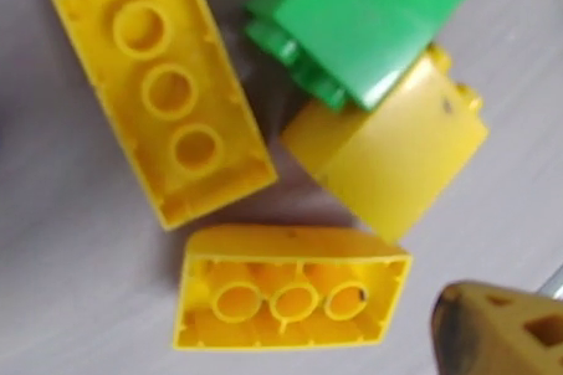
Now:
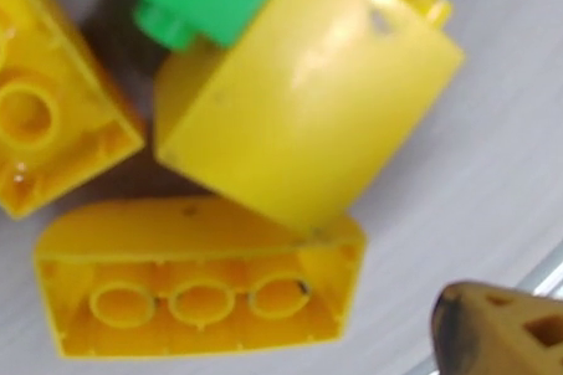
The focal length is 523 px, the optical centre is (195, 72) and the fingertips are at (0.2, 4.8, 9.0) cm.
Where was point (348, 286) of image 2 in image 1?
[392, 296]
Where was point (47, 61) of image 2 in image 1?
[222, 112]
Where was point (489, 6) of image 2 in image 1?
[494, 109]
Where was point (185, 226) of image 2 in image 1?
[291, 243]
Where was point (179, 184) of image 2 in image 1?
[277, 216]
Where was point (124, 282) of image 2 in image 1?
[245, 282]
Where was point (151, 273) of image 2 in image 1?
[266, 275]
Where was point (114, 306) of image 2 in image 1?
[228, 303]
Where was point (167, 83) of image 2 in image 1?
[300, 137]
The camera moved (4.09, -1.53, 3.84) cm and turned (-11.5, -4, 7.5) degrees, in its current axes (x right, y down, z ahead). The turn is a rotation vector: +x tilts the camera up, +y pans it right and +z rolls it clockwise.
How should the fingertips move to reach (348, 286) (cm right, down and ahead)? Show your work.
Same point in image 1: (392, 296)
Lens distortion: too large to triangulate
Estimated depth: about 9.5 cm
Right of the camera: about 3.1 cm
Down from the camera: about 4.3 cm
From the fingertips = (right, down, depth) - fingertips = (3.1, 4.3, 9.5) - (0.2, 4.8, 9.0) = (2.9, -0.5, 0.5) cm
Between the fingers? maybe
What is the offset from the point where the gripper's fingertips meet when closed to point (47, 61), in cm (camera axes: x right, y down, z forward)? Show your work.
Same point in image 1: (222, 112)
Lens distortion: small
Corrected for the turn = (222, 112) rotated by (11.5, 4, -7.5) degrees = (257, 0)
Disparity in x = 257 - 47 = 210 px
Pixels from centre = 257 - 195 = 62 px
Depth = (focal length * move right - pixels from centre * move ahead) / disparity = (523 * 4.09 - 62 * 3.84) / 210 = (2139.07 - 238.08) / 210 = 1900.99 / 210 = 9.1 cm
Right of the camera = (x - centre x) * depth / focal length = (47 - 195) * 9.1 / 523 = -2.6 cm
Down from the camera = (y - centre y) * depth / focal length = (61 - 72) * 9.1 / 523 = -0.2 cm
From the fingertips = (right, down, depth) - fingertips = (-2.6, -0.2, 9.1) - (0.2, 4.8, 9.0) = (-2.8, -5.0, 0.1) cm
Between the fingers? no
